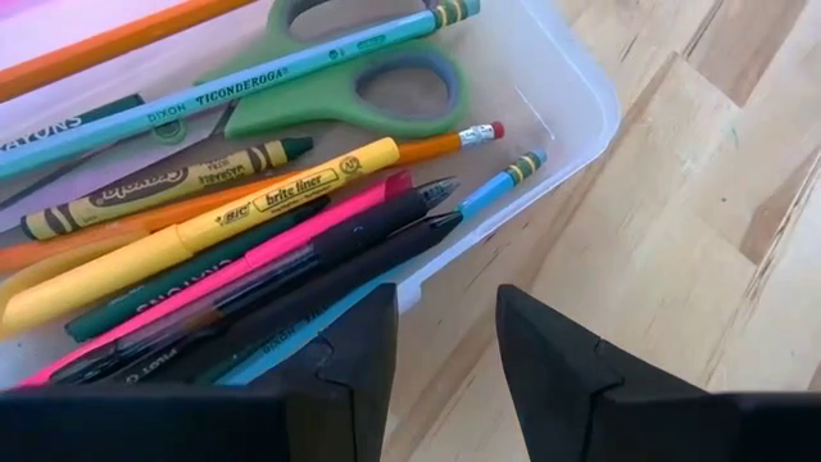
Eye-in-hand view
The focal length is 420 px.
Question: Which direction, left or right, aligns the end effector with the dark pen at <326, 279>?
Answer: left

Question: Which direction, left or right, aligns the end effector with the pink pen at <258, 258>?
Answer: left

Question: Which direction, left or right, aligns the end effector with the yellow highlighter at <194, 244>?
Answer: left

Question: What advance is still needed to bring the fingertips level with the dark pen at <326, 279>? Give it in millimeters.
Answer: 16

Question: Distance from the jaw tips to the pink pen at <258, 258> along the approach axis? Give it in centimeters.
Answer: 1.5

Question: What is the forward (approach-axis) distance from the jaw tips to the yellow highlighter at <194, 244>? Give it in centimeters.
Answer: 1.7

